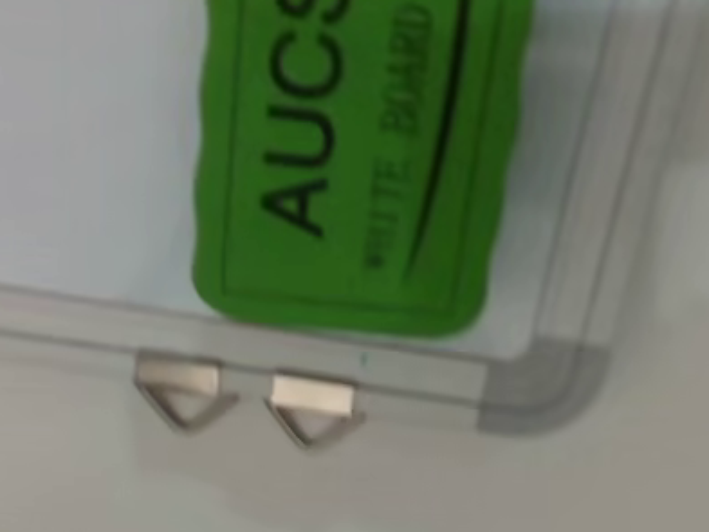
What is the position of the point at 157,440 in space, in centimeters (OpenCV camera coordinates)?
(-4.8, 4.3, 26.8)

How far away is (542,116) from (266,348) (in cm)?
8.2

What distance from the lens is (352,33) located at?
19.8 cm

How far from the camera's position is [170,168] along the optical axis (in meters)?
0.245

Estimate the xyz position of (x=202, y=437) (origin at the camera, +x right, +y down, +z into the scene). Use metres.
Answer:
(-0.037, 0.042, 0.268)

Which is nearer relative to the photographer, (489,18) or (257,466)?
(489,18)

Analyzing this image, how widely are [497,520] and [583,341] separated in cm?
5.4

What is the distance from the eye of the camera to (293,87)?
0.662 feet

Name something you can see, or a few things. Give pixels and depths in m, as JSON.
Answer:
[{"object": "eraser", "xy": [352, 107], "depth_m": 0.202}]

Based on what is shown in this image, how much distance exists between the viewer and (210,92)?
0.204 m

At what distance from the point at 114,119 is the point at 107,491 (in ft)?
0.309

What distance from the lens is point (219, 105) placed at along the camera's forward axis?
0.204 meters

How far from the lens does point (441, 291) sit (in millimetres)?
211

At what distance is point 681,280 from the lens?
25.5cm

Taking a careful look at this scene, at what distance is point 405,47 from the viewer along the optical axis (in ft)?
0.651

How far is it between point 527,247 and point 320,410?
0.062 meters
